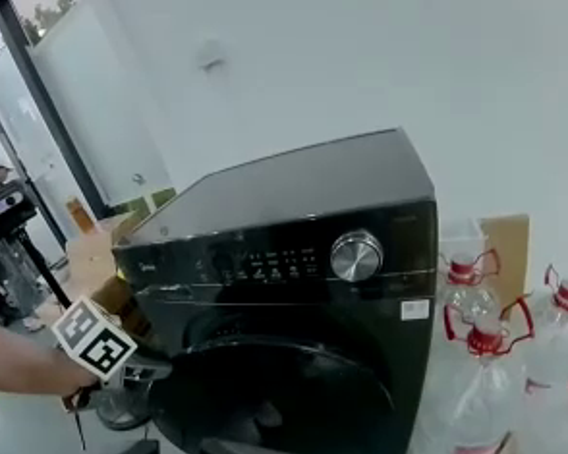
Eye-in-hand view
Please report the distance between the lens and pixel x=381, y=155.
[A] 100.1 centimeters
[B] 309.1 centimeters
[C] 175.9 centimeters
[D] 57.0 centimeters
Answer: [D]
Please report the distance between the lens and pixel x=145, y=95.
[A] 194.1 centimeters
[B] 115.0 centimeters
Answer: [B]
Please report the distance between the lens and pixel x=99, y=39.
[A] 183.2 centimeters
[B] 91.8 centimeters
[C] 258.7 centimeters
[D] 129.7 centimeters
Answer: [D]
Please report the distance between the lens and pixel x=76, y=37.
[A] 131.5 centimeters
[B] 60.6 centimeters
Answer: [A]
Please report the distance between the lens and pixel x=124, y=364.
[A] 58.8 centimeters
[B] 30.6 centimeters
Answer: [B]
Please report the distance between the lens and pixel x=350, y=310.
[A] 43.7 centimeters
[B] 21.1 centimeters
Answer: [A]
